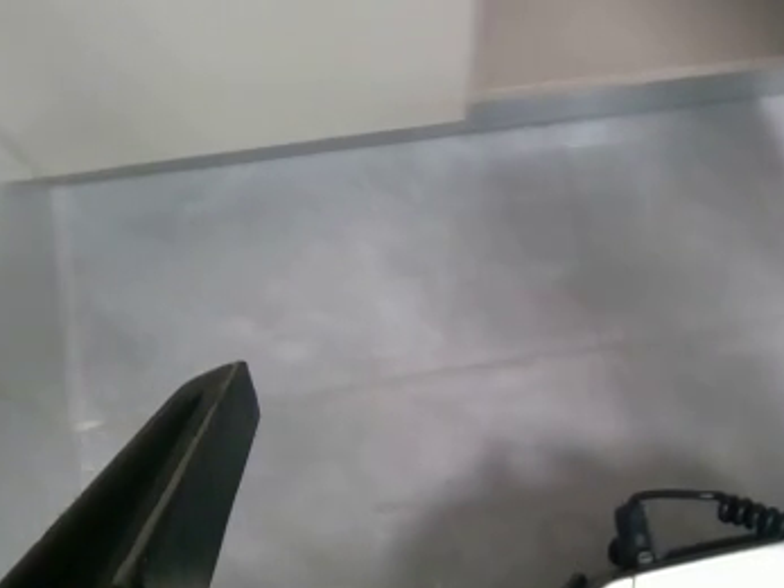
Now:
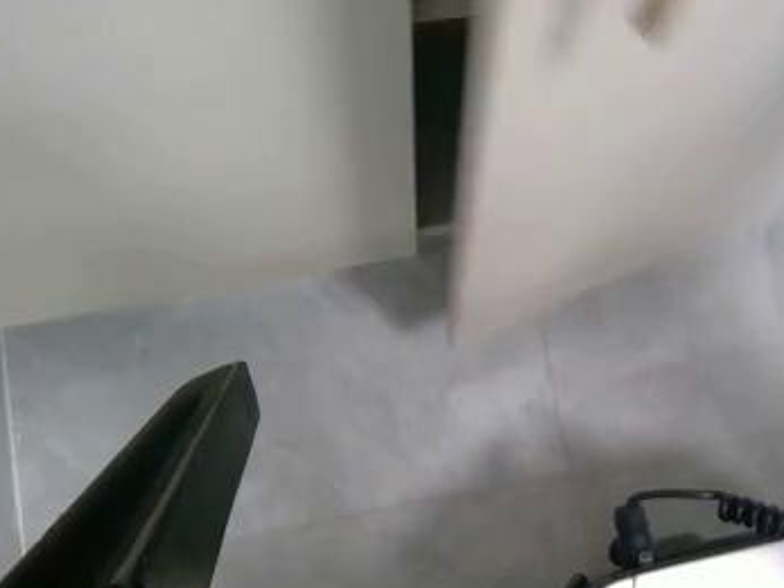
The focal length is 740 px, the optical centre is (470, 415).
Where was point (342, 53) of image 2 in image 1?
out of view
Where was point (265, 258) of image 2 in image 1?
[323, 109]
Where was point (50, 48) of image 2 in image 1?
out of view
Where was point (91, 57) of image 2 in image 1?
out of view
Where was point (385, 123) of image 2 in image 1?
out of view
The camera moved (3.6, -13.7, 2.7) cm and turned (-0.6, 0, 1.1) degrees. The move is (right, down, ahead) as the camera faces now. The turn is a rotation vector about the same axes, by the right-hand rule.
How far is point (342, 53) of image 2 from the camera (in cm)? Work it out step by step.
Same point in image 1: out of view, so can't triangulate
Depth by eye ≈ 37.7 cm
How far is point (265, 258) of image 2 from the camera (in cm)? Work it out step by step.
Same point in image 1: (323, 109)
Lens distortion: small
Without the rotation = (323, 109) rotated by (0.6, 0, -1.1) degrees = (316, 103)
Shift in y = 103 − 258 = -155 px
Pixels from centre = 103 − 415 = -312 px
Depth = (focal length × move down − pixels from centre × move ahead) / shift = (740 × (-13.7) − (-312) × 2.7) / (-155) = (-10138 − (-842.4)) / (-155) = -9295.6 / (-155) = 60.0 cm
